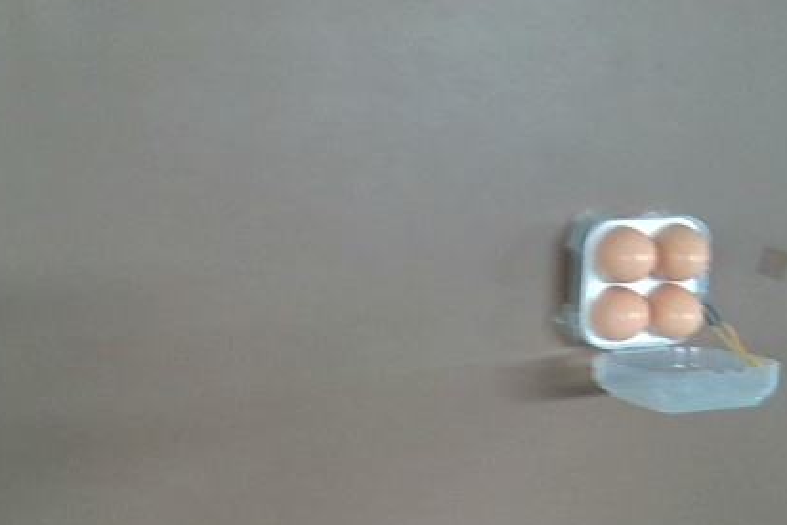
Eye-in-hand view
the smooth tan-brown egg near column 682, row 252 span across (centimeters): 4.0
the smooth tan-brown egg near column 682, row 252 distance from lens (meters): 0.550
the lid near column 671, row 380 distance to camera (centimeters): 51.0
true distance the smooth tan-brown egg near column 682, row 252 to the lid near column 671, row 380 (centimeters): 10.7
